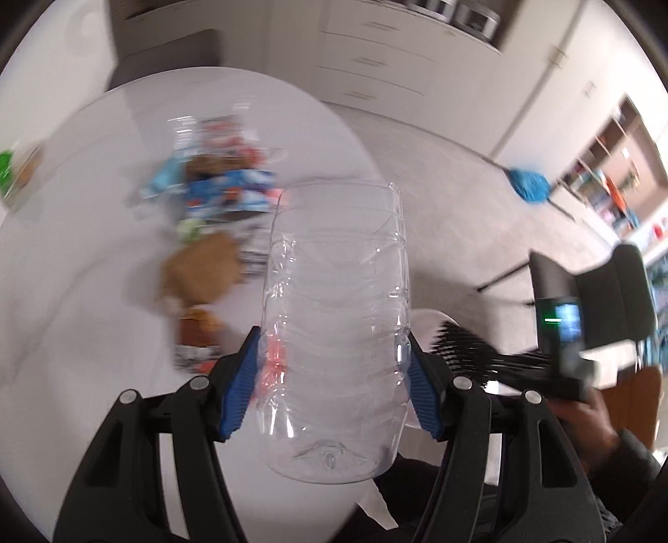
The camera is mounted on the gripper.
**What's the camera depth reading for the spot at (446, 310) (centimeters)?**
roughly 112.1 centimetres

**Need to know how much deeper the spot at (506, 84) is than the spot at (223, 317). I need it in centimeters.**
roughly 88.3 centimetres

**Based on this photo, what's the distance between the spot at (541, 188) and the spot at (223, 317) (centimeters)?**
roughly 247.8 centimetres

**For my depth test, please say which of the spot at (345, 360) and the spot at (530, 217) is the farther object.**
the spot at (530, 217)

